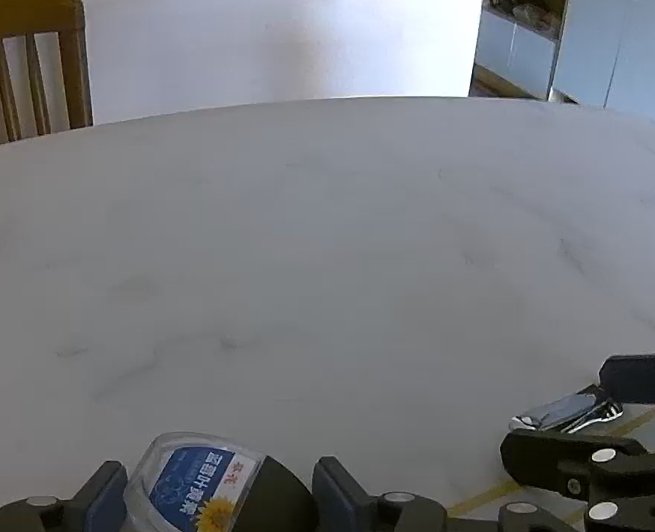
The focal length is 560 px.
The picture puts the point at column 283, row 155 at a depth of 322 millimetres.
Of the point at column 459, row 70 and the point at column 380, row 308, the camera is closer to the point at column 380, row 308.
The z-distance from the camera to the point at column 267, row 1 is 956 millimetres.
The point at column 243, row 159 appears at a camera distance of 315 millimetres.
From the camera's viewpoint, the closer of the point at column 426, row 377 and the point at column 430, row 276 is the point at column 426, row 377.
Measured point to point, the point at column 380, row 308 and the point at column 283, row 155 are 132 millimetres apart.
